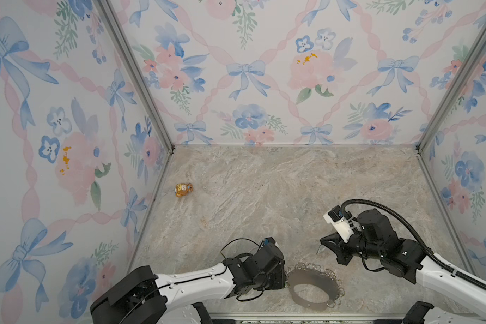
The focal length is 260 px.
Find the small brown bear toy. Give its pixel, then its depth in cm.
(181, 189), 103.7 cm
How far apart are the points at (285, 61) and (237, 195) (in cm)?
54.1
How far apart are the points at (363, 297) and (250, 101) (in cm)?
82.7
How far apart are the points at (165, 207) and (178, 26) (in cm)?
64.6
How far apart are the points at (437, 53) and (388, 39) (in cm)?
19.1
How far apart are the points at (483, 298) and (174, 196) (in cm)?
98.2
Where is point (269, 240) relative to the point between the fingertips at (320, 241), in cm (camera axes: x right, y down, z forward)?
-15.3, 0.6, 2.7
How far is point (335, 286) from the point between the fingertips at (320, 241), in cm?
17.7
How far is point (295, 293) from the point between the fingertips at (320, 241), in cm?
19.7
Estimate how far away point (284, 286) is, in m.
0.74
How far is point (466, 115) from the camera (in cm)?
97.3
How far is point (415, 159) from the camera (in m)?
1.21
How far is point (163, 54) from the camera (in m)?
0.93
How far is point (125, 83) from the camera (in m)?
0.93
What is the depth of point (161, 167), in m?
1.21
